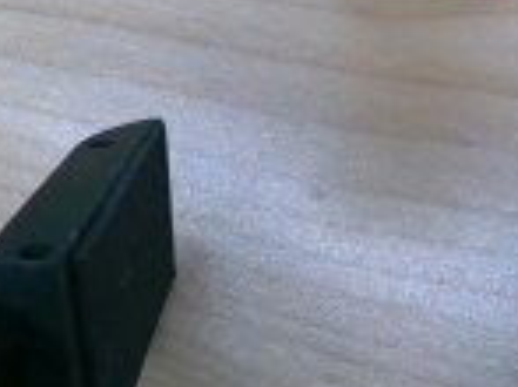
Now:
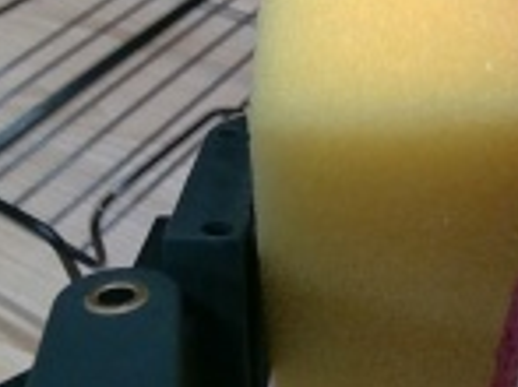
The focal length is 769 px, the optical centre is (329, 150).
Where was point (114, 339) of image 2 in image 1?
on the gripper
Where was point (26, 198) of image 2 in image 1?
out of view
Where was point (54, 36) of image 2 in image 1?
out of view
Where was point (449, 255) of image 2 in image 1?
moved
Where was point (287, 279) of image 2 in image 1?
on the gripper
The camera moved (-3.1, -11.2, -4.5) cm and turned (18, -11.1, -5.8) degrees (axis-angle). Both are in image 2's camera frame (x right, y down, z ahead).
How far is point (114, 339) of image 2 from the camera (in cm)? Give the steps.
Match in image 1: it moves with the camera, so can't triangulate
Depth ≈ 6.5 cm
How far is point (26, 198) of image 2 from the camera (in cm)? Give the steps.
Match in image 1: out of view, so can't triangulate
Depth ≈ 31.6 cm
